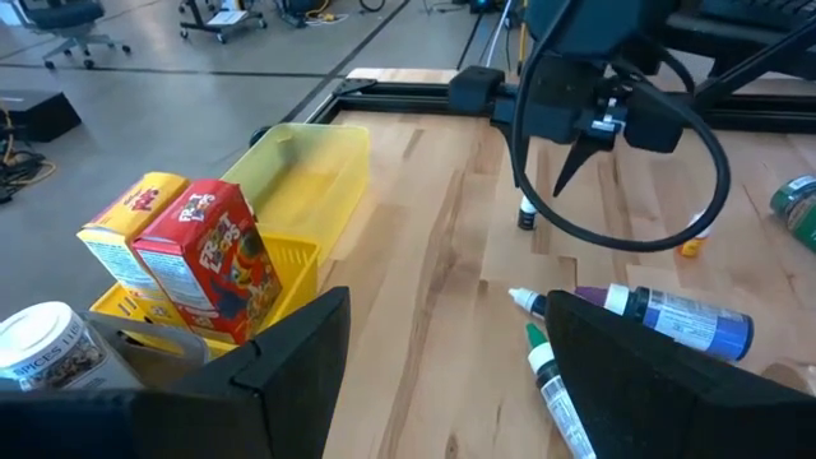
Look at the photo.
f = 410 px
Prompt: how much to move the arm left or right and up or down so it lines up with the blue-labelled bottle at x=676, y=316
Reply in plain English.
Response: Needs 7.3 inches right and 4.2 inches down to point at the blue-labelled bottle at x=676, y=316.

